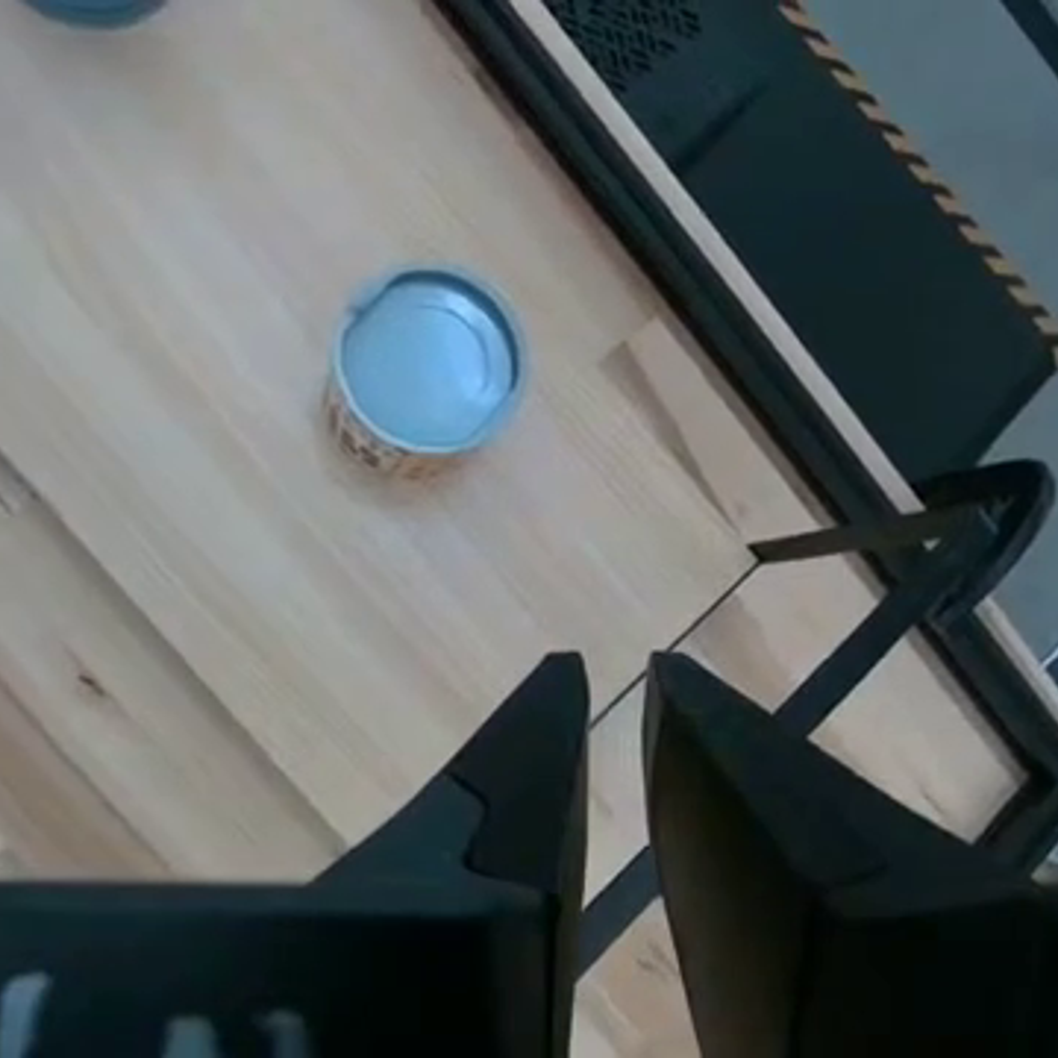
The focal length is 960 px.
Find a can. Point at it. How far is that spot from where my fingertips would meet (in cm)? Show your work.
Where the fingertips would meet: at (618, 698), depth ~ 10.9 cm
Can: at (427, 371), depth ~ 31.8 cm
Ahead = object depth - fingertip depth = 31.8 - 10.9 = 20.9 cm
Right of the fingertips ~ -4.3 cm
Down from the fingertips ~ -7.3 cm
Total distance = sqrt(ahead**2 + right**2 + down**2) = sqrt(20.9**2 + (-4.3)**2 + (-7.3)**2) = 22.6 cm
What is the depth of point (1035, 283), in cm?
156.0
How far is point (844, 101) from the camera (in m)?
1.470
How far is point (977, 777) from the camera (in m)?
0.470
